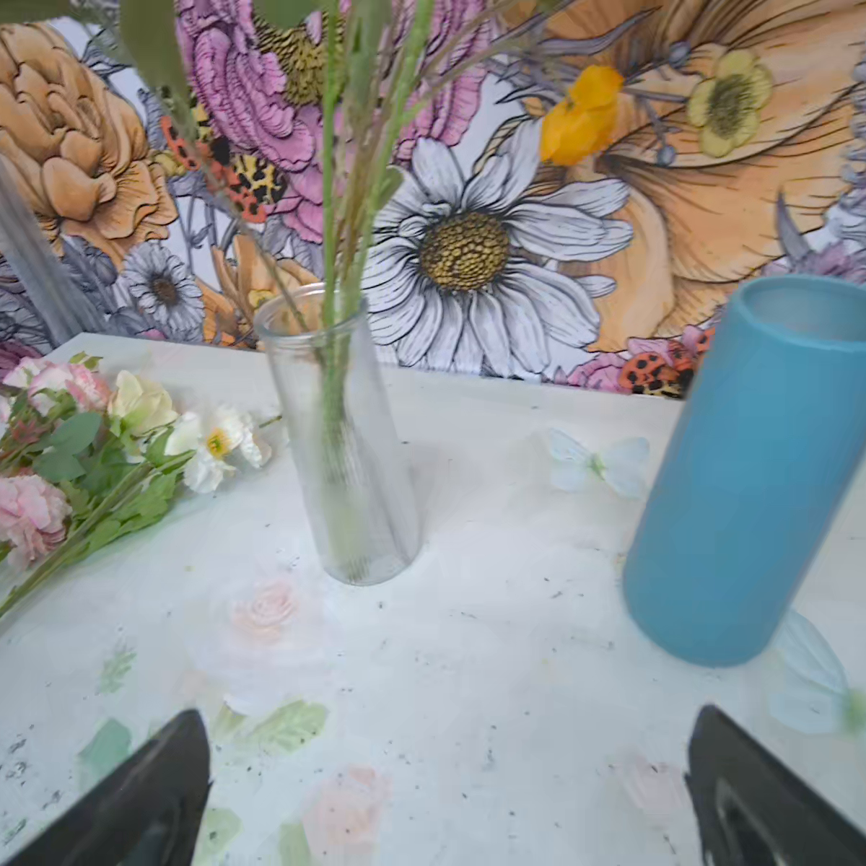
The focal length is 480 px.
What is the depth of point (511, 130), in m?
0.44
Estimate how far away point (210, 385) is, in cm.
61.4
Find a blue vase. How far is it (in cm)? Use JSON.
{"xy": [795, 383], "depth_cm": 20.0}
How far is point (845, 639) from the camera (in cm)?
33.0
